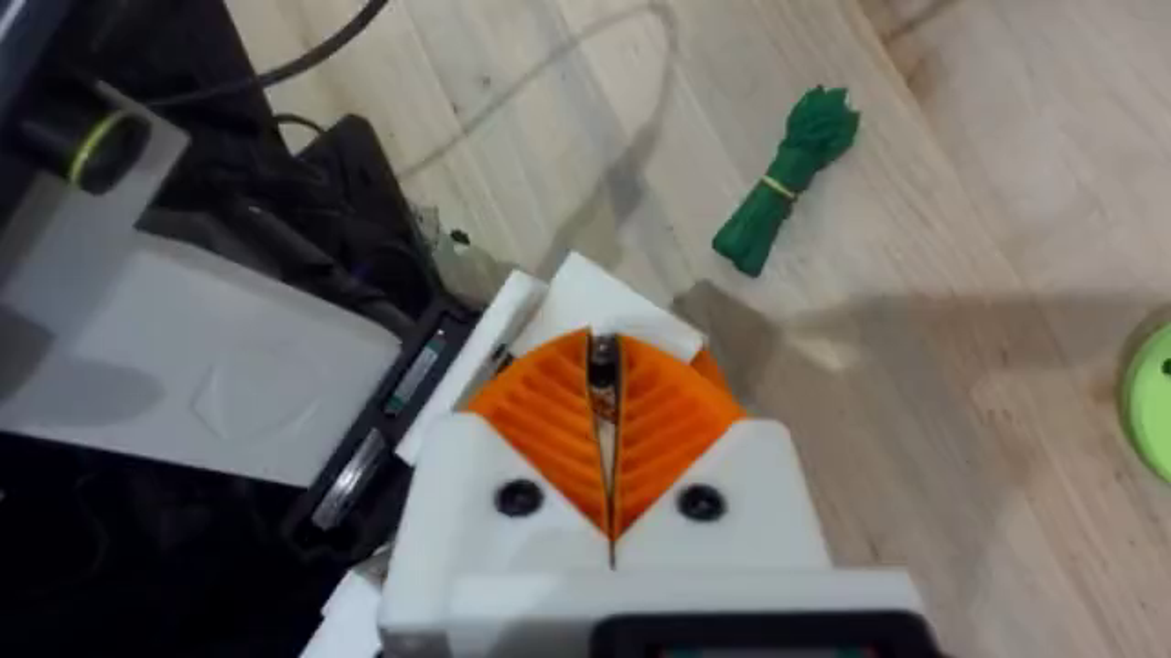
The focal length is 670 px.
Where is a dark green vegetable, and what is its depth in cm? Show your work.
Pixel: (787, 178)
Edge pixels: (728, 258), (846, 91)
Size in pixels = sqrt((846 - 728)^2 + (258 - 91)^2) = 204 px
Actual size: about 9.7 cm
Distance from the camera = focal length * actual size / size in pixels = 670 * 9.7 / 204 = 31.9 cm
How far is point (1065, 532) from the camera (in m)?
0.31
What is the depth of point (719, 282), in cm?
36.9
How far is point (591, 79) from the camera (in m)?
0.40
